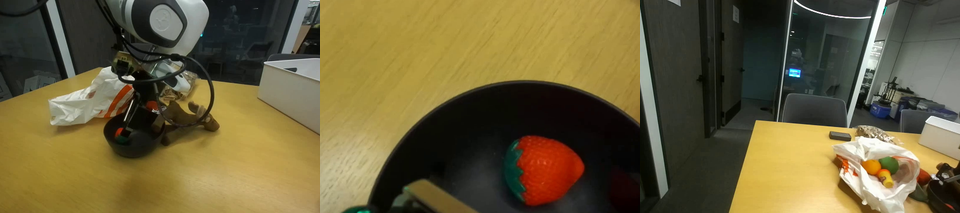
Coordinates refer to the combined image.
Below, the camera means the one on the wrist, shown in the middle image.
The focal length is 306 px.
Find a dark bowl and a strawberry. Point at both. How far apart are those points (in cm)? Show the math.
Dark bowl: pixel (537, 103), depth ≈ 18.5 cm
Strawberry: pixel (548, 170), depth ≈ 19.0 cm
Offset across the image ≈ 4.2 cm
Depth offset = 19.0 - 18.5 = 0.5 cm
Distance = √(offset across the image² + depth offset²) = √(4.2² + 0.5²) = 4.2 cm
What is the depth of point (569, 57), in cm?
24.5
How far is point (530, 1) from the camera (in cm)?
25.7
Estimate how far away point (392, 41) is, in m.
0.251
